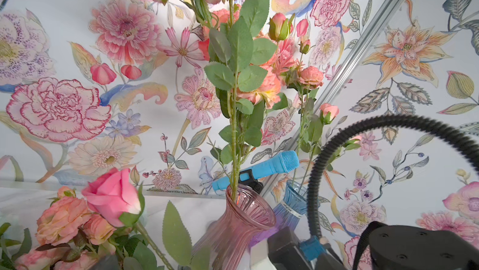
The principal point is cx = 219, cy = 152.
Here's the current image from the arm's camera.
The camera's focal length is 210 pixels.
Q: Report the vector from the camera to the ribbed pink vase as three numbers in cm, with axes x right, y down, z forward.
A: (4.6, 9.5, 30.9)
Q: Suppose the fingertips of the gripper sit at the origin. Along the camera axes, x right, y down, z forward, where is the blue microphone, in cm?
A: (15.4, -2.6, 38.0)
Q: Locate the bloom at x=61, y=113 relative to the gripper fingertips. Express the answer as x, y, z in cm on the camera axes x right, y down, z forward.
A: (-30.7, -11.8, 30.6)
